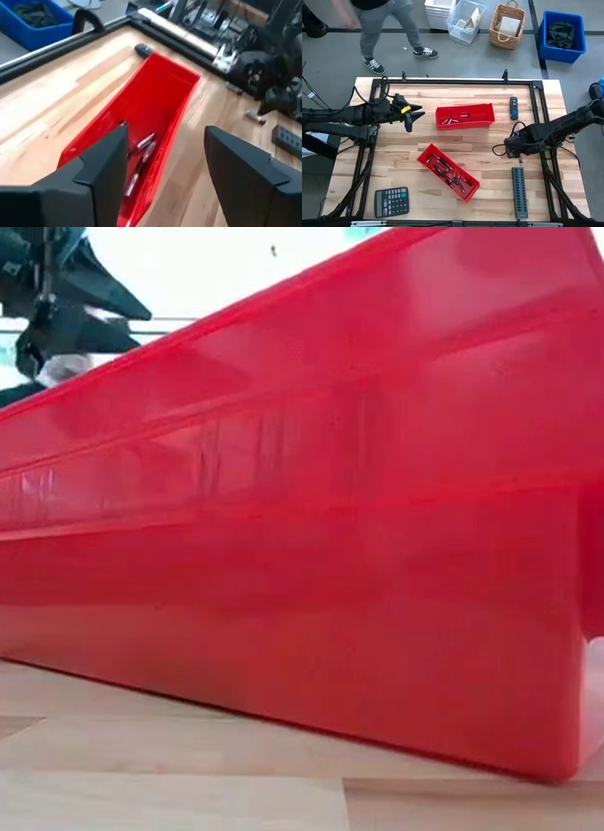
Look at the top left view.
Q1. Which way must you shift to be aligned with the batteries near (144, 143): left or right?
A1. Left, as far as I can tell.

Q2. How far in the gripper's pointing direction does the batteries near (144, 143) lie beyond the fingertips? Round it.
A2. Roughly 25 cm ahead of the tips.

